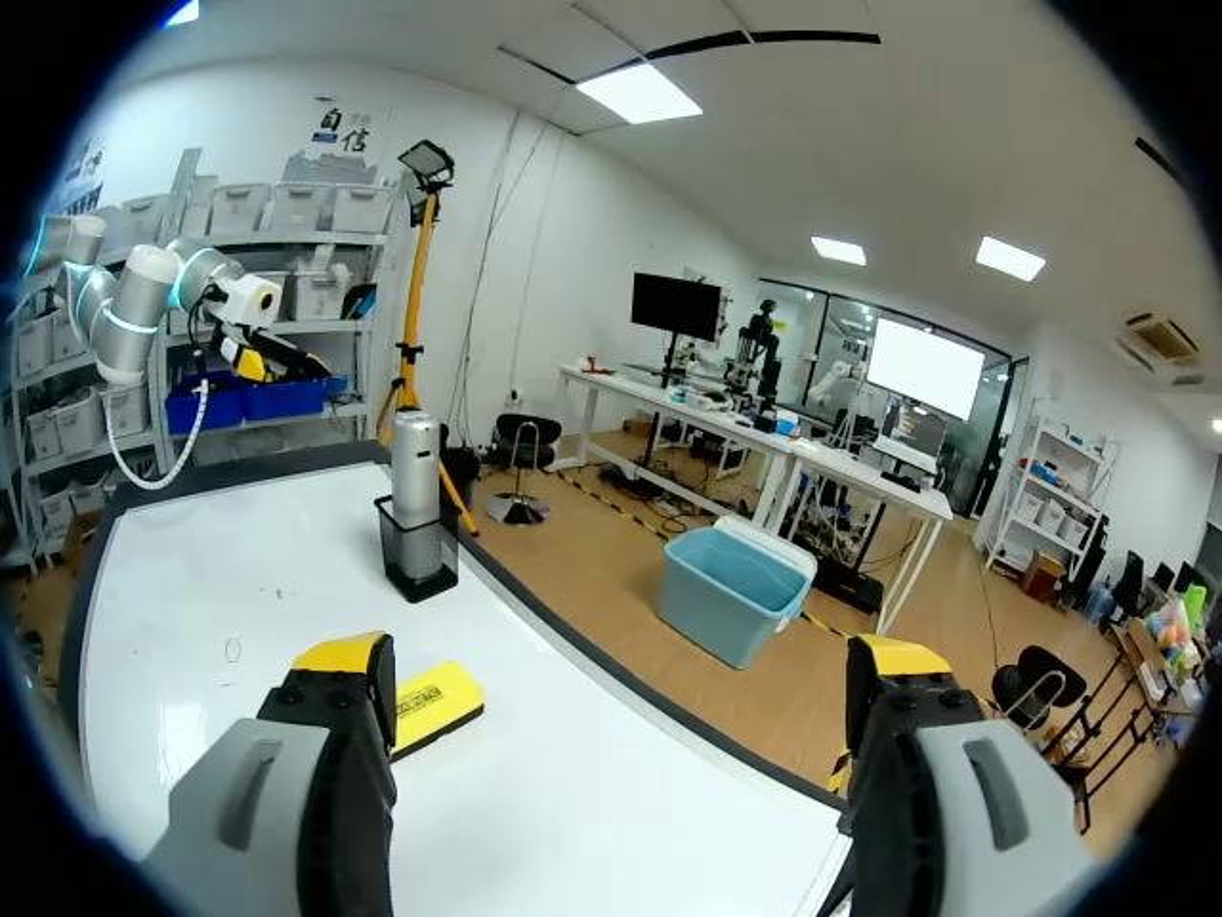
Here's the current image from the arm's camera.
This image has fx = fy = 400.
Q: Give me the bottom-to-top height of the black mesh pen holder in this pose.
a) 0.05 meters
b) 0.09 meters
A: b)
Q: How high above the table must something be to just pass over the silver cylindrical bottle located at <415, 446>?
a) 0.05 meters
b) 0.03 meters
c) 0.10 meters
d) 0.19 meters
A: d)
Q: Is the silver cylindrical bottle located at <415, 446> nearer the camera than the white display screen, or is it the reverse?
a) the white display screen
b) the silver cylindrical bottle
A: b)
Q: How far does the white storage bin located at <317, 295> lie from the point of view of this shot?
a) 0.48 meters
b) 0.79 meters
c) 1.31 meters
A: c)
